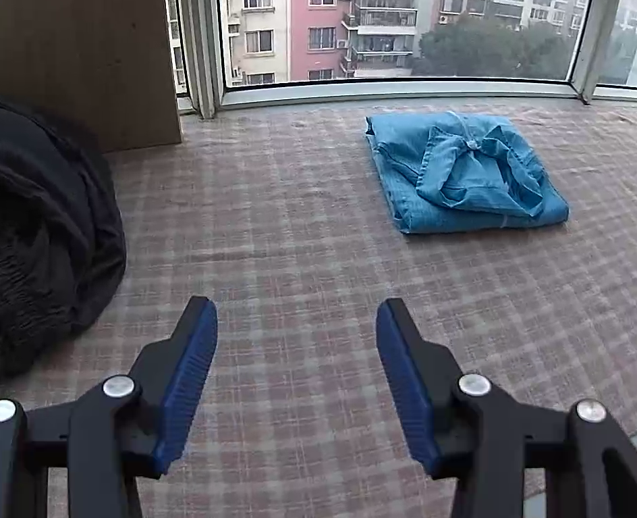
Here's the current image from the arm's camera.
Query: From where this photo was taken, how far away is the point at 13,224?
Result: Measured from the camera, the point at 13,224 is 13.4 inches away.
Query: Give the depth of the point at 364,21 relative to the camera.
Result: From where the picture was taken, the point at 364,21 is about 25.2 inches away.
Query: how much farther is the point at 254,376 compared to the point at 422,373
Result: The difference in camera distance, the point at 254,376 minus the point at 422,373, is 10.7 inches.
